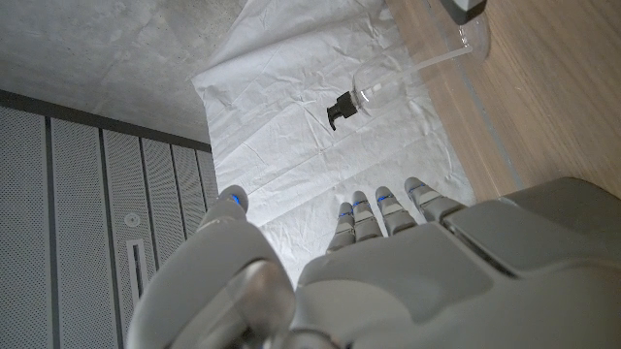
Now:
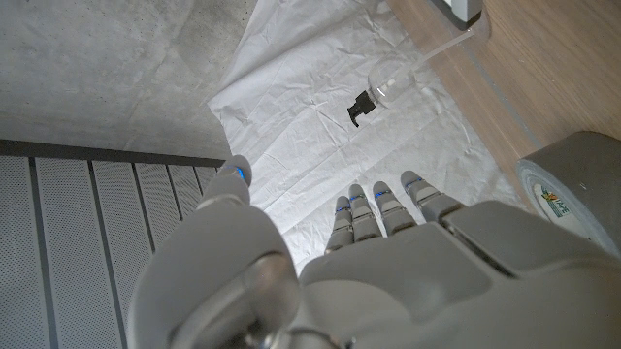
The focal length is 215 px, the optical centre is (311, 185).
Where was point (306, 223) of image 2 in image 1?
[276, 224]
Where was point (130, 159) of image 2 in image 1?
[98, 124]
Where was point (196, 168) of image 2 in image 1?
[173, 146]
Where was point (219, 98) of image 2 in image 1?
[205, 76]
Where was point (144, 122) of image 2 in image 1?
[118, 87]
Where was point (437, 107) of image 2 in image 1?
[424, 126]
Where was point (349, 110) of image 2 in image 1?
[329, 110]
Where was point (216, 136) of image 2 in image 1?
[199, 116]
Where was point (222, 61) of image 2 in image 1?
[214, 38]
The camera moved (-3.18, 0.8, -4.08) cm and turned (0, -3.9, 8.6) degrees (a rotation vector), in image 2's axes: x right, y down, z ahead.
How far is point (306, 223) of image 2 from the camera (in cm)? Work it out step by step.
Match in image 1: (276, 224)
Lens distortion: small
Corrected for the turn = (276, 224) rotated by (0, 3.9, -8.6) degrees = (297, 227)
Shift in x = 297 - 306 = -9 px, too small to triangulate
Estimated depth ~ 80.8 cm
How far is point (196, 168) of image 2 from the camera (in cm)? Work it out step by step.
Match in image 1: (173, 146)
Lens distortion: small
Corrected for the turn = (173, 146) rotated by (0, 3.9, -8.6) degrees = (189, 167)
Shift in x = 189 - 196 = -7 px, too small to triangulate
Estimated depth ~ 176.5 cm
